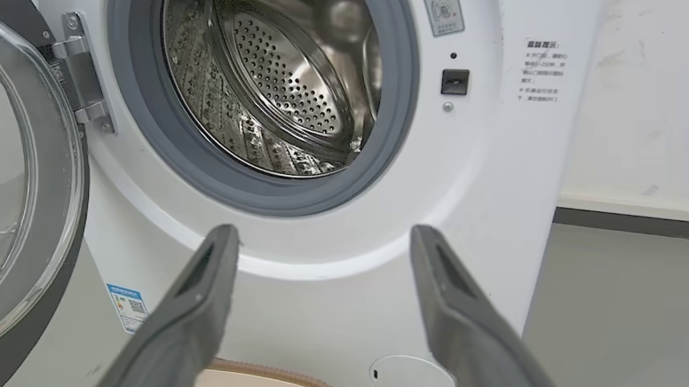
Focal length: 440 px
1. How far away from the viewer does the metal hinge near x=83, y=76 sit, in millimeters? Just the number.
495
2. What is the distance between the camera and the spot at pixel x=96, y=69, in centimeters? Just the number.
49.7
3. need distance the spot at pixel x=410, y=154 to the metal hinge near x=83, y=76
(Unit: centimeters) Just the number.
38.4
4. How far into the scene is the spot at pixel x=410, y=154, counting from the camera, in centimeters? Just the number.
43.9
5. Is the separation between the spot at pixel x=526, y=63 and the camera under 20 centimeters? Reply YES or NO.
NO
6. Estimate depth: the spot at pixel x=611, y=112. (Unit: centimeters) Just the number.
90.7
